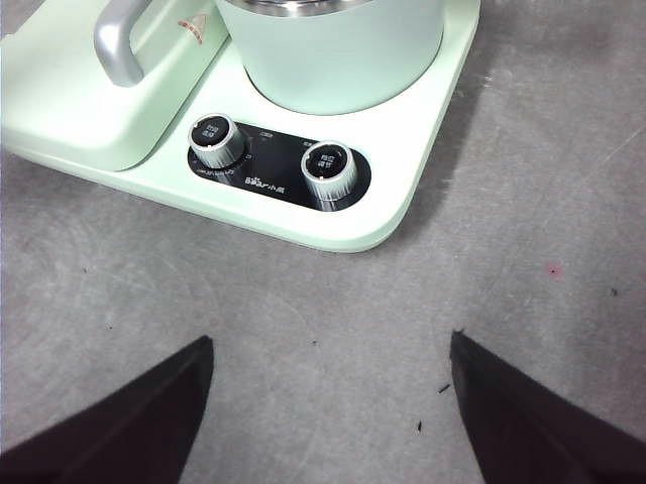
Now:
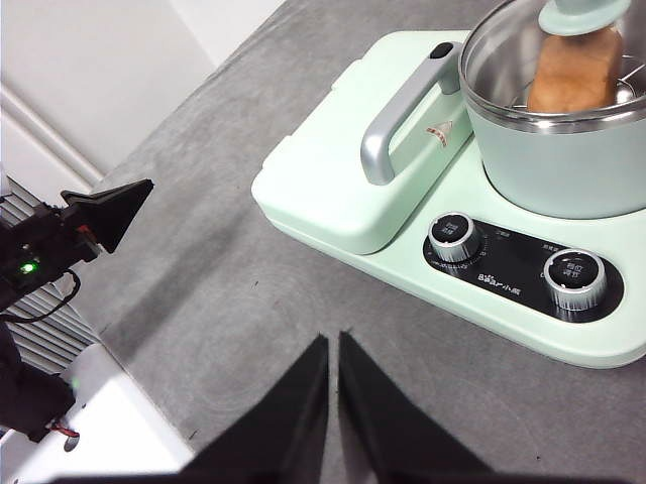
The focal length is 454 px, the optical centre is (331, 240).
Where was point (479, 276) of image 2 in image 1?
[246, 180]
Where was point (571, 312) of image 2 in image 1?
[330, 202]
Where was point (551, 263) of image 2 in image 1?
[308, 157]
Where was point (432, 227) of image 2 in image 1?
[192, 131]
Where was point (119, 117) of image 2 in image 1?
out of view
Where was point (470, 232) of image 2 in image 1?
[232, 133]
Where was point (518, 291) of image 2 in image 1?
[282, 190]
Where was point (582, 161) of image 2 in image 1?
[326, 50]
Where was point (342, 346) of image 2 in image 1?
on the gripper
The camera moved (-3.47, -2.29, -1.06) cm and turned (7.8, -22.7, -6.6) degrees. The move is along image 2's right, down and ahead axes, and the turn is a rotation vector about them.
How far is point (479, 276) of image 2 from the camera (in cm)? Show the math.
Same point in image 1: (246, 180)
Lens distortion: small
Corrected for the turn = (246, 180) rotated by (-7.8, 22.7, 6.6) degrees = (432, 244)
Disparity in x = 432 - 479 = -47 px
Pixels from centre = 432 - 331 = 101 px
Depth = (focal length × move right - pixels from centre × move ahead) / disparity = (454 × (-3.47) - 101 × (-1.06)) / (-47) = (-1575.38 - (-107.06)) / (-47) = -1468.32 / (-47) = 31.2 cm
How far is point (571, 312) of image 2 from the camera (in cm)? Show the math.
Same point in image 1: (330, 202)
Lens distortion: small
Corrected for the turn = (330, 202) rotated by (-7.8, 22.7, 6.6) degrees = (521, 275)
Disparity in x = 521 - 571 = -50 px
Pixels from centre = 521 - 331 = 190 px
Depth = (focal length × move right - pixels from centre × move ahead) / disparity = (454 × (-3.47) - 190 × (-1.06)) / (-50) = (-1575.38 - (-201.4)) / (-50) = -1373.98 / (-50) = 27.5 cm
